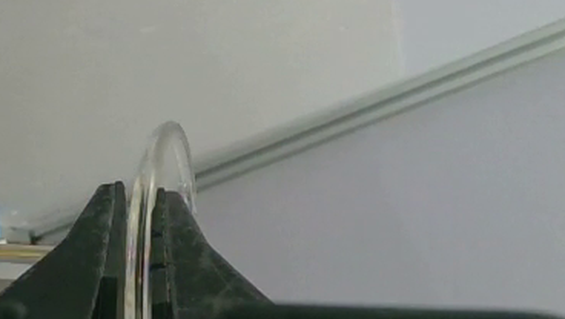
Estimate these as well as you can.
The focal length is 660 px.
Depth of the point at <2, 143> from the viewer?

649mm from the camera.

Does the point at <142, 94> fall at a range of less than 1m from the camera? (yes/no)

Yes

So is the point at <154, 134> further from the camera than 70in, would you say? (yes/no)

No

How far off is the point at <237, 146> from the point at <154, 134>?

About 180mm, straight-line.

